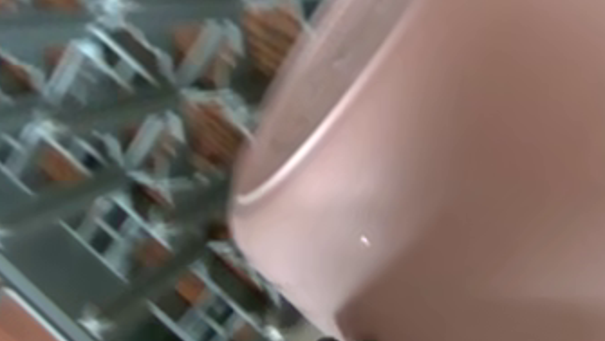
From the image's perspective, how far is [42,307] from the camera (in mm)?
279

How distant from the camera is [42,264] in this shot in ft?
0.971

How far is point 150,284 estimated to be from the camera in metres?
0.253

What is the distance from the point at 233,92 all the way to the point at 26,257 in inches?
5.12

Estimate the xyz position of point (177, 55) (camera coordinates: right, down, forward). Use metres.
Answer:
(-0.057, -0.053, 0.275)

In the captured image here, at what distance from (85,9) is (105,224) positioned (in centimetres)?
10.7

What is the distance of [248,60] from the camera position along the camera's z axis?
10.34 inches

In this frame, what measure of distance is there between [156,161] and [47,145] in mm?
61

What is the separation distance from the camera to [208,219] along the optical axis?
288 mm

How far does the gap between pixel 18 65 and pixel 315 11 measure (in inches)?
6.25

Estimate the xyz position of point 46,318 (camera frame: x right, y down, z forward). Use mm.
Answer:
(-115, 67, 275)

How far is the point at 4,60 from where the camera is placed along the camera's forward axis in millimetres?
305

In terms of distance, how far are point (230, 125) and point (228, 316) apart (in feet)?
0.318

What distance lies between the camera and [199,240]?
29.4cm

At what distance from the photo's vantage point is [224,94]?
270mm

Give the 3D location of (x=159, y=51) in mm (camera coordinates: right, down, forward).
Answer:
(-65, -55, 276)

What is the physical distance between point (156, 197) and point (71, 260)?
5.5cm

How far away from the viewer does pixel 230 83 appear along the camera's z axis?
0.268 metres
